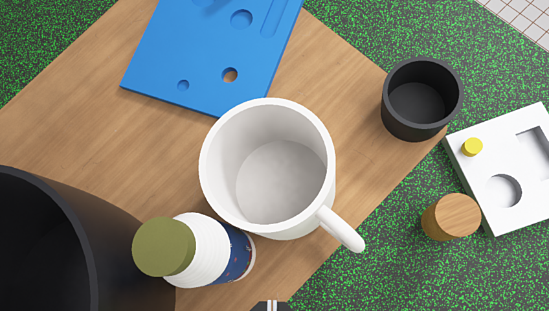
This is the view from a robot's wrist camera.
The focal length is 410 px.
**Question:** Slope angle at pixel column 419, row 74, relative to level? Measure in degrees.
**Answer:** Approx. 87 degrees

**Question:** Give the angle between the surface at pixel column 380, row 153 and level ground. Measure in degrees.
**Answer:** Approx. 0 degrees

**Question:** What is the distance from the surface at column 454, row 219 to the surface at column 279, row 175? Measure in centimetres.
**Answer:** Approx. 14 cm

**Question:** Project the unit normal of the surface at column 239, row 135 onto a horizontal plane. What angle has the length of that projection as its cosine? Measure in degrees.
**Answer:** Approx. 0 degrees

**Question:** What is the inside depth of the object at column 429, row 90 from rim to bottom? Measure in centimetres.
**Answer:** Approx. 4 cm

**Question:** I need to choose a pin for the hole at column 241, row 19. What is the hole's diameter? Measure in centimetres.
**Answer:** Approx. 2 cm

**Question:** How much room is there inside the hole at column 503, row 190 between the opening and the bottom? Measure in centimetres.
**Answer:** Approx. 1 cm

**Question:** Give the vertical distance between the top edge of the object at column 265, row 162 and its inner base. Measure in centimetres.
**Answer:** Approx. 8 cm

